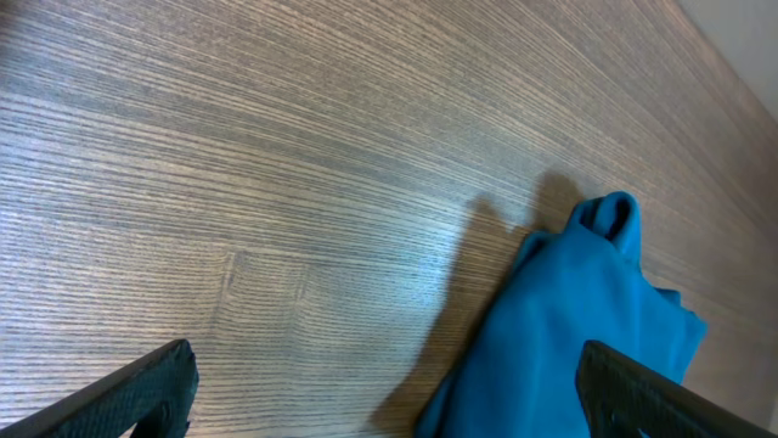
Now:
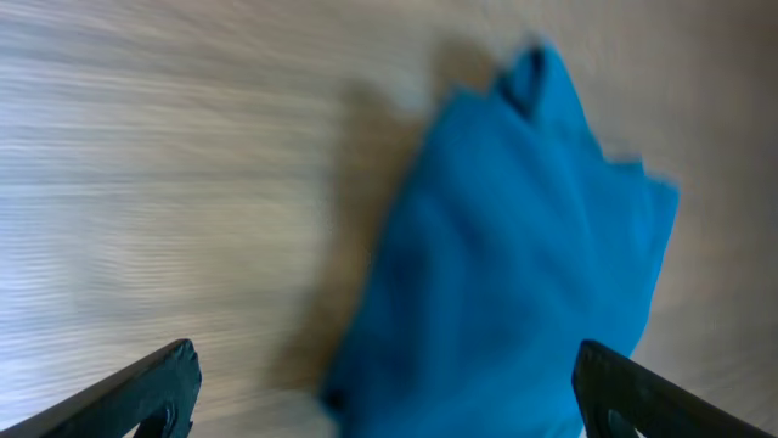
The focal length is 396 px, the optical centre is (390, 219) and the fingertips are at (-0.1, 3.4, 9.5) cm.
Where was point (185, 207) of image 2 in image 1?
[359, 277]
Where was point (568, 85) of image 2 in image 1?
[642, 231]
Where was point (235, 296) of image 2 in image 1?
[369, 350]
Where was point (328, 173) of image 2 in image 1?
[454, 261]
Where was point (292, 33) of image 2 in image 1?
[451, 151]
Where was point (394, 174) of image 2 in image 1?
[496, 268]
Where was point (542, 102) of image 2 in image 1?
[624, 237]
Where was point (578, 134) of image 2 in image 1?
[636, 265]
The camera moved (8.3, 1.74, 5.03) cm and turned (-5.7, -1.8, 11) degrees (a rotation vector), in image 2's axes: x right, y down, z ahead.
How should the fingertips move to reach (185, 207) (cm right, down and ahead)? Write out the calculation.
Same point in image 1: (359, 277)
Lens distortion: small
Corrected for the turn = (359, 277) rotated by (5.7, 1.8, -11) degrees = (379, 241)
Shift in x = 379 - 185 = 194 px
Pixels from centre = 379 - 390 = -11 px
Depth = (focal length * move right - pixels from centre * move ahead) / shift = (396 * 8.3 - (-11) * 5.03) / 194 = (3286.8 - (-55.33)) / 194 = 3342.13 / 194 = 17.2 cm
Right of the camera = (x - centre x) * depth / focal length = (185 - 390) * 17.2 / 396 = -8.9 cm
Down from the camera = (y - centre y) * depth / focal length = (207 - 219) * 17.2 / 396 = -0.5 cm
Offset = (right, down, depth) - fingertips = (-8.9, -0.5, 17.2) - (-0.1, 3.4, 9.5) = (-8.8, -3.9, 7.7) cm
Would closing now pinch that exact spot? no
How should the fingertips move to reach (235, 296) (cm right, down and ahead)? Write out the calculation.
Same point in image 1: (369, 350)
Lens distortion: small
Corrected for the turn = (369, 350) rotated by (5.7, 1.8, -11) degrees = (403, 308)
Shift in x = 403 - 235 = 168 px
Pixels from centre = 403 - 390 = 13 px
Depth = (focal length * move right - pixels from centre * move ahead) / shift = (396 * 8.3 - 13 * 5.03) / 168 = (3286.8 - 65.39) / 168 = 3221.41 / 168 = 19.2 cm
Right of the camera = (x - centre x) * depth / focal length = (235 - 390) * 19.2 / 396 = -7.5 cm
Down from the camera = (y - centre y) * depth / focal length = (296 - 219) * 19.2 / 396 = 3.7 cm
Offset = (right, down, depth) - fingertips = (-7.5, 3.7, 19.2) - (-0.1, 3.4, 9.5) = (-7.4, 0.3, 9.7) cm
Would closing now pinch that exact spot? no
